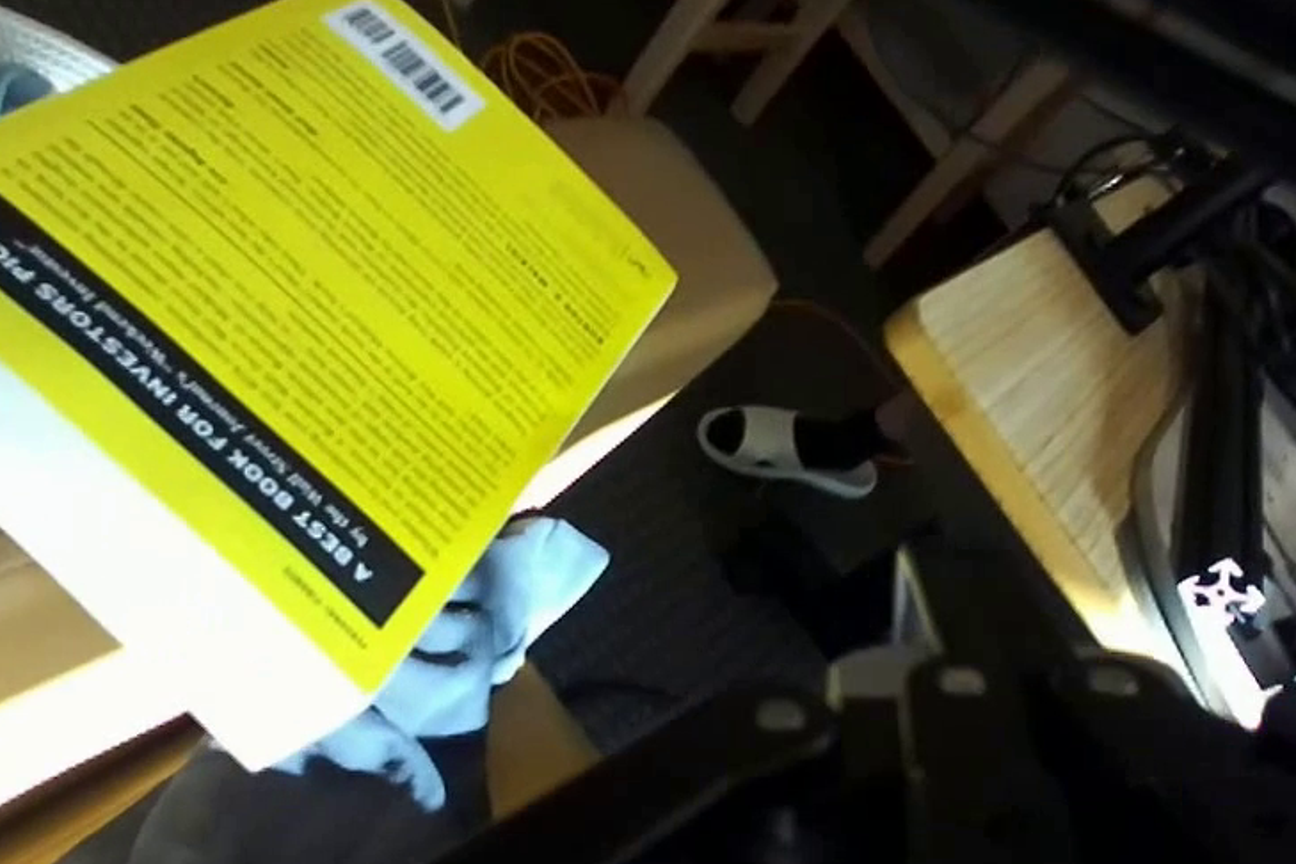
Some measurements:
what depth is the thick yellow book at
Measure in centimeters. A rough figure will do. Tell me briefly.
The camera sees the thick yellow book at a depth of 30 cm.
Does the thick yellow book stretch wider than 30 cm? Yes or no?
no
